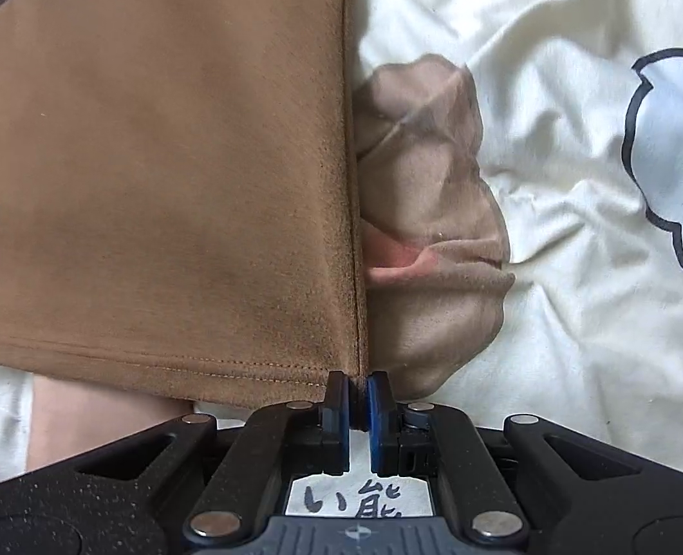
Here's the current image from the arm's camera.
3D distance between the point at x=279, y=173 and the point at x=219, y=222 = 3 cm.
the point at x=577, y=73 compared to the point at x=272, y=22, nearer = The point at x=577, y=73.
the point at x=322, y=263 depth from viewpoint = 16 cm.
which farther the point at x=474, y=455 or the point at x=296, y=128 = The point at x=296, y=128.
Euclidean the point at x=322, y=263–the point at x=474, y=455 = 10 cm.
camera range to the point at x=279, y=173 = 18 cm.
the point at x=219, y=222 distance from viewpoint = 18 cm.
